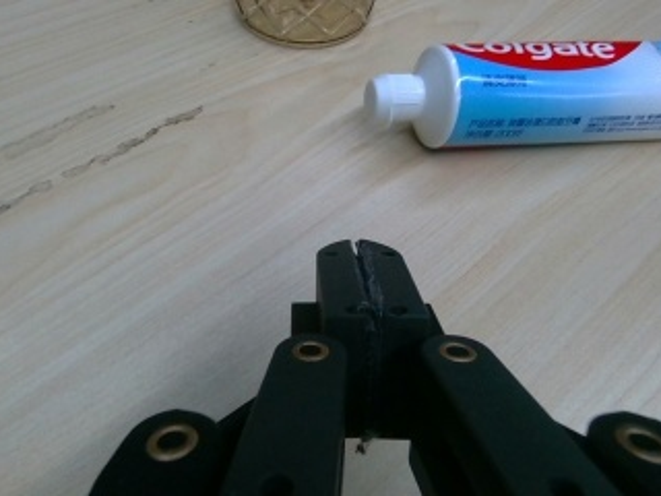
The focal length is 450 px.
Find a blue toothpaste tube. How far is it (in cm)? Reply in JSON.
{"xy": [542, 91], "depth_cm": 16.4}
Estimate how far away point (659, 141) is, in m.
0.195
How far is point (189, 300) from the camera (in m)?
0.147
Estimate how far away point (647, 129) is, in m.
0.181
